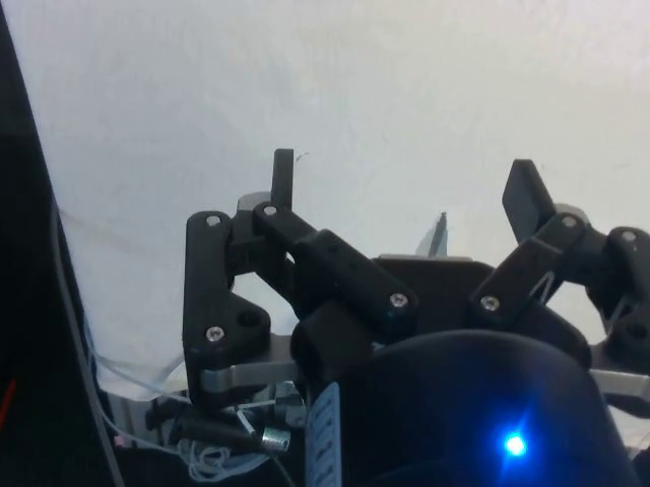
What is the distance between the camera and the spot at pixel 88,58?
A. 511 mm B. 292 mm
A.
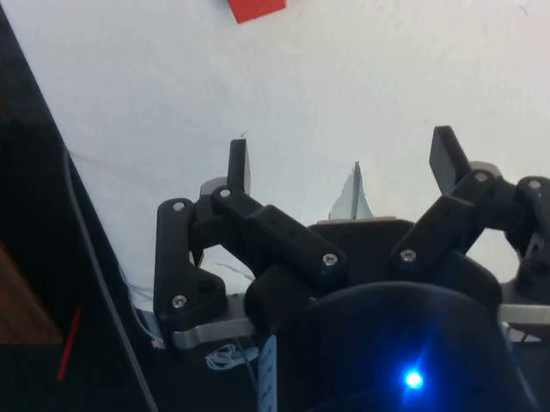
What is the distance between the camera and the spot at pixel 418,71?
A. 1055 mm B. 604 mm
B.
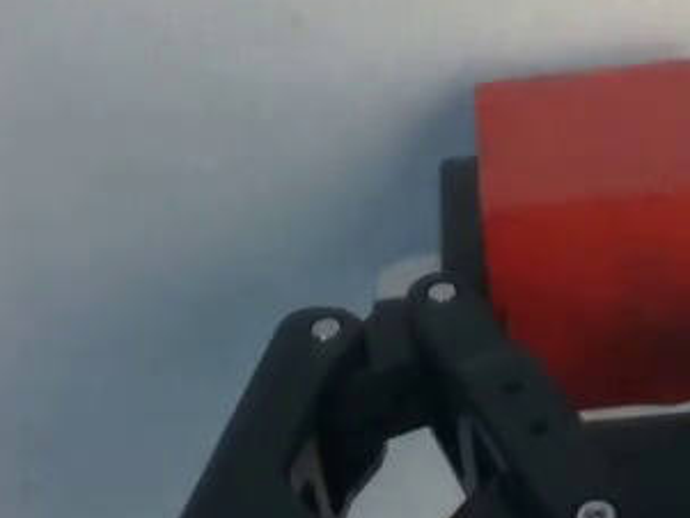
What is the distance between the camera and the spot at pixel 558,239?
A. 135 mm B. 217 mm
B.
